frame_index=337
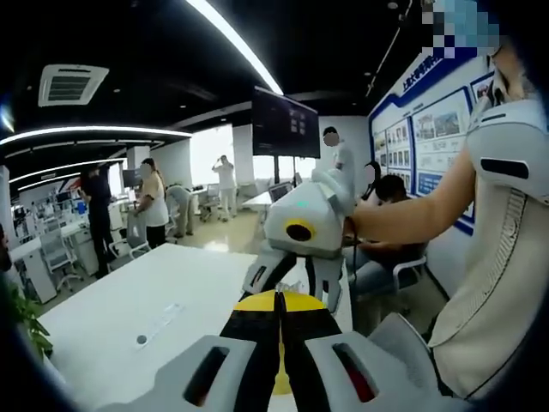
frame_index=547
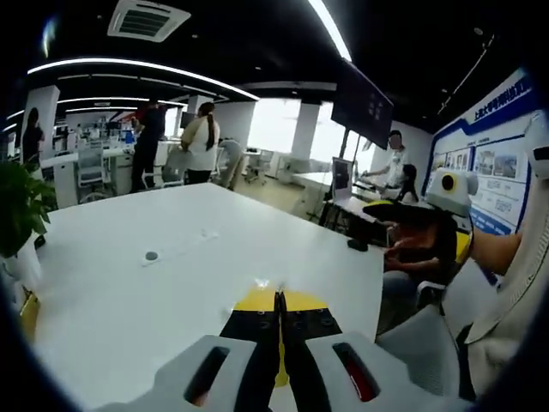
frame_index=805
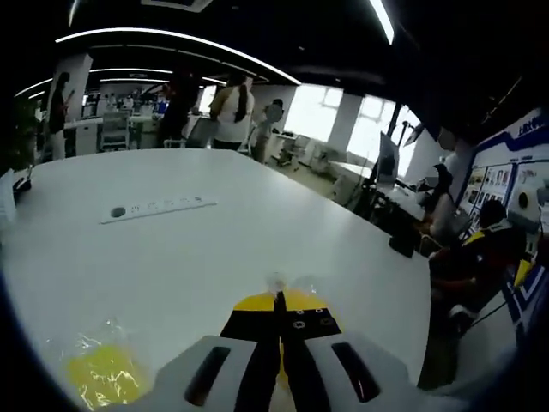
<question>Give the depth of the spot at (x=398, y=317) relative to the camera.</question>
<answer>0.24m</answer>
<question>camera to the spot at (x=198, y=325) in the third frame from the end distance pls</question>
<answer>0.45m</answer>
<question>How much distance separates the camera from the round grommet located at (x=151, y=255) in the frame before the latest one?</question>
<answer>0.42m</answer>
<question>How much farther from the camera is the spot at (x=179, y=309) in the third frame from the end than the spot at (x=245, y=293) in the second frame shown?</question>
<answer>0.11m</answer>
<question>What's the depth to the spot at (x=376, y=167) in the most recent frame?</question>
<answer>0.78m</answer>
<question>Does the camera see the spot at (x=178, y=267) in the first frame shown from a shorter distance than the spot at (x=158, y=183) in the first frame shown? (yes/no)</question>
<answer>yes</answer>
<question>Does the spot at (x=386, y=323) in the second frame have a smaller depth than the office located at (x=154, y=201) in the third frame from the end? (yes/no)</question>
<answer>yes</answer>
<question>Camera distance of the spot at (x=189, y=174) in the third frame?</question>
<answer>0.57m</answer>
